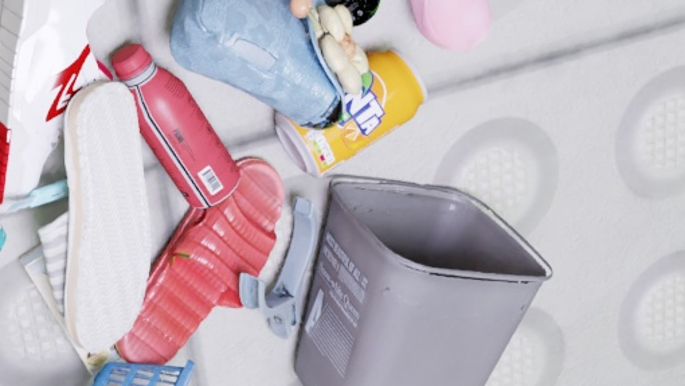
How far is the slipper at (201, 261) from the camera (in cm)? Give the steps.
Edge pixels: (264, 159), (137, 364)
Physical span across the view: about 24.3 cm
Span in pixels = sqrt((264 - 137)^2 + (364 - 159)^2) = 241 px
Focal length: about 1230 px
Distance from the camera = focal length * physical span / span in pixels = 1230 * 24.3 / 241 = 124.0 cm
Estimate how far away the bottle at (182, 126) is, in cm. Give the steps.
Edge pixels: (120, 47), (224, 200)
Physical span across the view: about 17.9 cm
Span in pixels = sqrt((224 - 120)^2 + (200 - 47)^2) = 185 px
Distance from the camera = focal length * physical span / span in pixels = 1230 * 17.9 / 185 = 119.0 cm
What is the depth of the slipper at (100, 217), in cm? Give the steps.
Edge pixels: (99, 82), (109, 350)
Physical span across the view: about 25.2 cm
Span in pixels = sqrt((109 - 99)^2 + (350 - 82)^2) = 268 px
Distance from the camera = focal length * physical span / span in pixels = 1230 * 25.2 / 268 = 115.7 cm
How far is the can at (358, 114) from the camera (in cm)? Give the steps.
Edge pixels: (288, 153), (412, 71)
Physical span across the view: about 15.0 cm
Span in pixels = sqrt((412 - 288)^2 + (153 - 71)^2) = 149 px
Distance from the camera = focal length * physical span / span in pixels = 1230 * 15.0 / 149 = 123.8 cm
